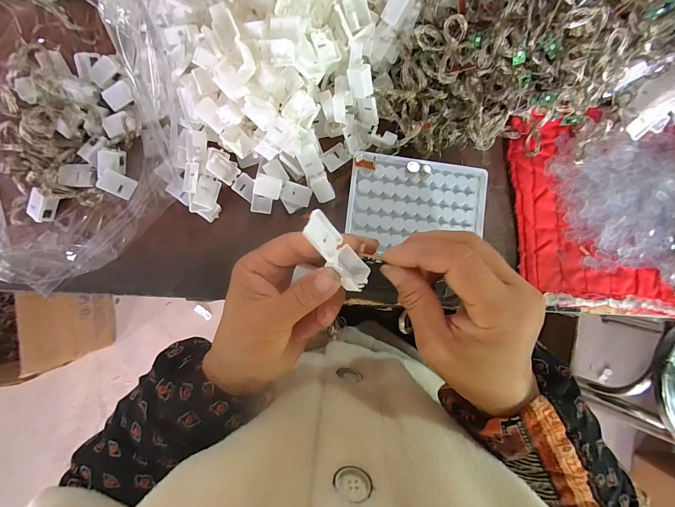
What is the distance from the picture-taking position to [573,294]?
0.339 m

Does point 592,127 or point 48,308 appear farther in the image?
point 48,308

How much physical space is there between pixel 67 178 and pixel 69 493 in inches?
10.16

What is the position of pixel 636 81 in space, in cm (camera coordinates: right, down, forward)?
(31.6, -18.1, 33.9)

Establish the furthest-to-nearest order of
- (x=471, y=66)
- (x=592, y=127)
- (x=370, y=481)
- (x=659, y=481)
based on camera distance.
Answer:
(x=659, y=481) > (x=592, y=127) > (x=471, y=66) > (x=370, y=481)

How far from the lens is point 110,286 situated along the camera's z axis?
12.08 inches

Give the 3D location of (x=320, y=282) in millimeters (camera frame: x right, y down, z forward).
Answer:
(-10, 18, 195)

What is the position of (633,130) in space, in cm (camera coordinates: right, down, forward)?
(31.2, -13.0, 33.8)

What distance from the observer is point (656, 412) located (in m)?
0.639

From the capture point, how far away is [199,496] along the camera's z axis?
0.179 metres

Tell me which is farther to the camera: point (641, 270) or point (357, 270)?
point (641, 270)

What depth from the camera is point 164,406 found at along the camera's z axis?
22.0cm

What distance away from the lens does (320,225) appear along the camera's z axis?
0.614ft

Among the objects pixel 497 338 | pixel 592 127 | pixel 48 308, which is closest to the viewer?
pixel 497 338

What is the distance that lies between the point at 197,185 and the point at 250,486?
23.7 centimetres

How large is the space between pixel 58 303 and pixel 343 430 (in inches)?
34.11

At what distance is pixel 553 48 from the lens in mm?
273

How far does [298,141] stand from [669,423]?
34.49 inches

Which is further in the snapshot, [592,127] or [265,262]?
[592,127]

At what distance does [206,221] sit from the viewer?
12.37 inches

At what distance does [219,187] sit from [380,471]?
26.5cm

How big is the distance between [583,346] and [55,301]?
1.552 metres

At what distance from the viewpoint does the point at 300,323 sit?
23.2 cm
